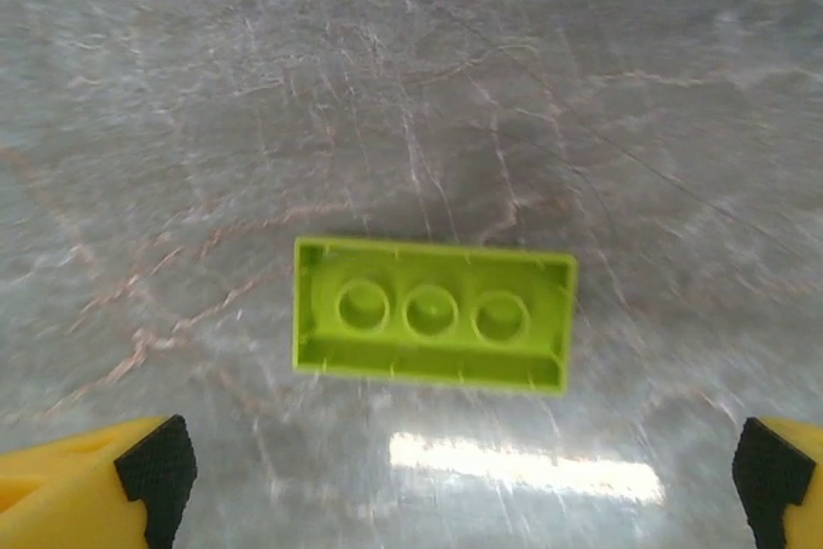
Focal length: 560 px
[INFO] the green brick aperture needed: 3.2 cm
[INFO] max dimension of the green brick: 6.5 cm
